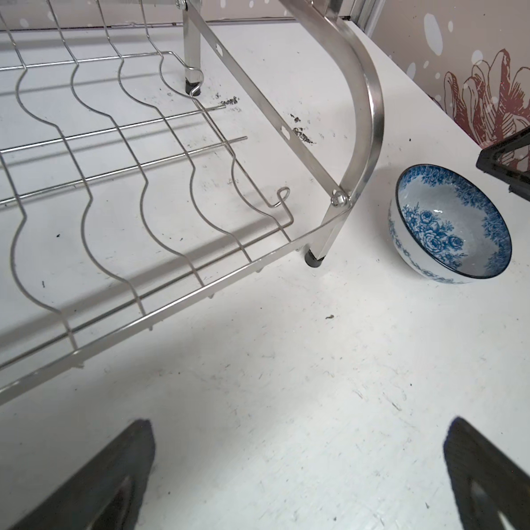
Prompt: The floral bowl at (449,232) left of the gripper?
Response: No.

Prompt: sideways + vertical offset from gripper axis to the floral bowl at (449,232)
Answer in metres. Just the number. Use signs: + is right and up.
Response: 0.164, -0.030

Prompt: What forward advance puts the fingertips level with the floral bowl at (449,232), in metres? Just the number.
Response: 0.233

